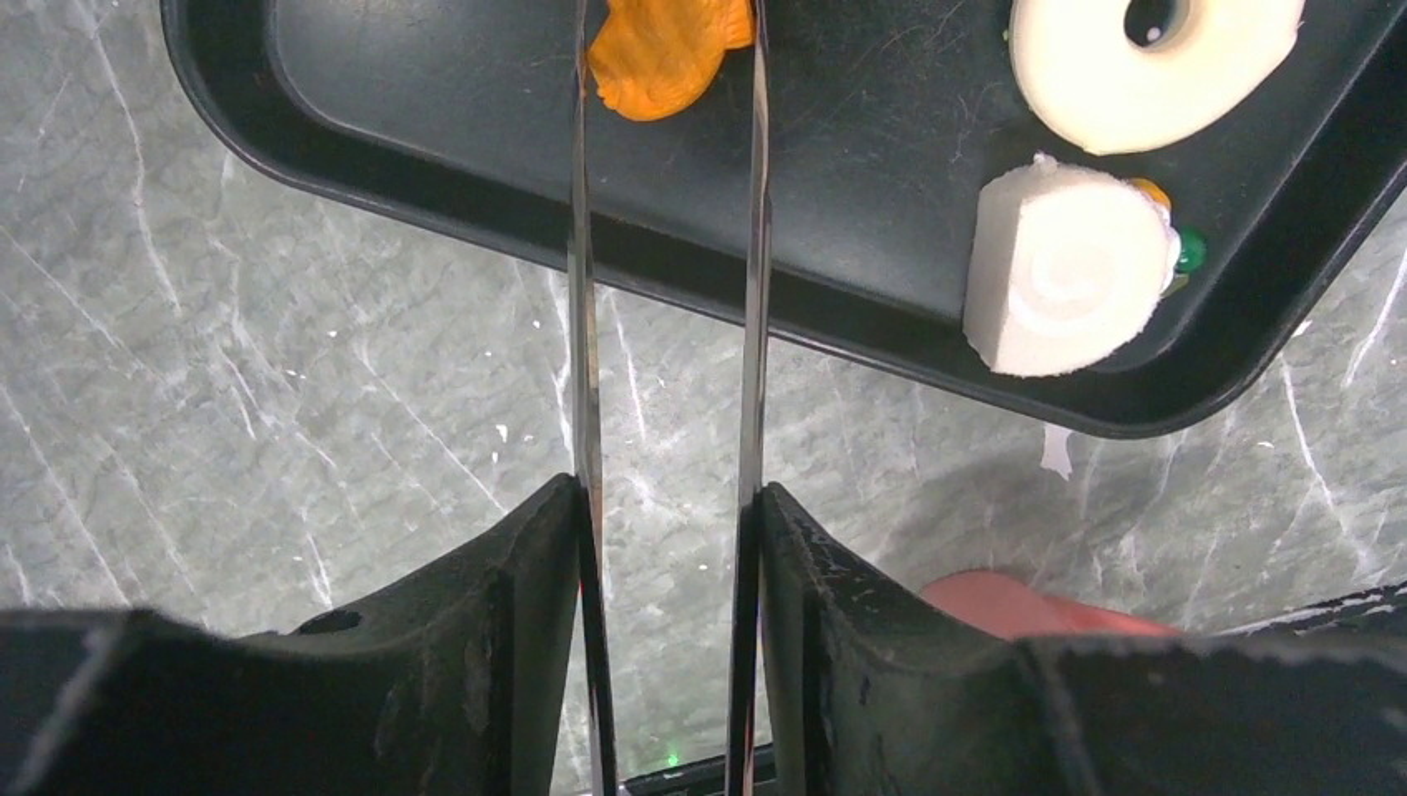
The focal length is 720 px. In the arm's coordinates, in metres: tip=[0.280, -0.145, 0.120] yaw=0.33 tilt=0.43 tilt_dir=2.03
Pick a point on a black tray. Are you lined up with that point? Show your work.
Black tray: pixel (389, 103)
Going straight down, the gripper lands at: (706, 307)
Error right in the image ≈ -0.101 m
Error up in the image ≈ 0.067 m
Image right, in the arm's axes = (cos(yaw), sin(yaw)) = (cos(0.33), sin(0.33)) = (0.946, 0.324)
Image up, in the arm's axes = (-sin(yaw), cos(yaw)) = (-0.324, 0.946)
Move = error right × image right + error up × image up = -0.101 × (0.946, 0.324) + 0.067 × (-0.324, 0.946) = (-0.117, 0.031) m
New position = tip + move = (0.280, -0.145) + (-0.117, 0.031) = (0.163, -0.114) m
Length of the move = √((-0.117)² + 0.031²) = 0.121 m
Lined up (within 0.02 m)? 0.121 ≥ 0.02, so no
